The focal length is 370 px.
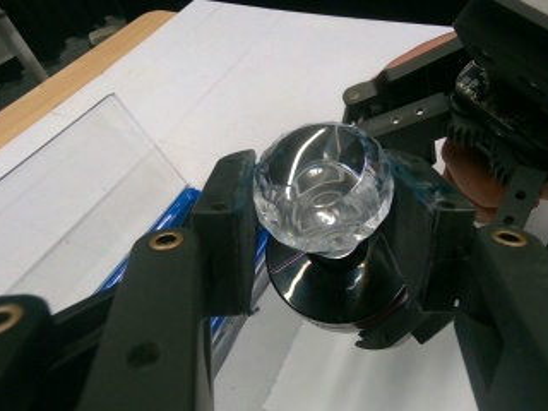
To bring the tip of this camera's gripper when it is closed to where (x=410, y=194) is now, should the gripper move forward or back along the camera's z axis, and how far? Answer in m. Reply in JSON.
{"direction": "back", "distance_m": 0.019}

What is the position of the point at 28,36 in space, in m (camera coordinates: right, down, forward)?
(-1.077, -0.742, 1.706)

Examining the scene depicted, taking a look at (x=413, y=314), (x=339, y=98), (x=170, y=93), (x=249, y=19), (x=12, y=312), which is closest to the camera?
(x=12, y=312)

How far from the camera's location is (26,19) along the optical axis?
167.7 cm

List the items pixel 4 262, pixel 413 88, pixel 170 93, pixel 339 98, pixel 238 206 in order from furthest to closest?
pixel 170 93, pixel 339 98, pixel 4 262, pixel 413 88, pixel 238 206

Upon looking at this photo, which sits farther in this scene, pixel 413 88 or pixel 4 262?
pixel 4 262

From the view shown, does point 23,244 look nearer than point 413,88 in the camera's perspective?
No

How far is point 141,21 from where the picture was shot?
1.870ft

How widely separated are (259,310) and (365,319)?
0.131 metres

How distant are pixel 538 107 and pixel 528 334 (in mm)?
108

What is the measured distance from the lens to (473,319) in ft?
0.239

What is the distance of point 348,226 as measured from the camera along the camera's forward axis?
0.295 feet

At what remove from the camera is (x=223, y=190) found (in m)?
0.088

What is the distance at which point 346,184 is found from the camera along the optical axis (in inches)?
3.55

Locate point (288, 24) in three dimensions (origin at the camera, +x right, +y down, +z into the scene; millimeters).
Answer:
(19, -231, 474)

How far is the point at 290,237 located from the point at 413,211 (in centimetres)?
3.1

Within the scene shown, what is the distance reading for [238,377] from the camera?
0.689ft

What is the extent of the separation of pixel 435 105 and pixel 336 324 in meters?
0.099

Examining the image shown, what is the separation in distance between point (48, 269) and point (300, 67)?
0.304 m

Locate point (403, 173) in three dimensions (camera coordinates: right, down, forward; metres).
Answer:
(0.034, -0.008, 0.094)

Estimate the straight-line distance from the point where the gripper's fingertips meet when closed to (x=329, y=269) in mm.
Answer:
29

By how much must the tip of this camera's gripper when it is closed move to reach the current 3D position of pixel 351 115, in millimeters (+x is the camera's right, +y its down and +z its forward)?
(24, -37, 64)

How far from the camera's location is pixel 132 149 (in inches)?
10.60

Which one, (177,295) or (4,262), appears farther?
(4,262)

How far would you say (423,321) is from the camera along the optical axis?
0.115 metres

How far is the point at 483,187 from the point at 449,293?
0.314 feet

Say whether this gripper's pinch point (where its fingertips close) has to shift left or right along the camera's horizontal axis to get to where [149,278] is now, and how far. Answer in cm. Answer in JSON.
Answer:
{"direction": "left", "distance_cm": 3.5}
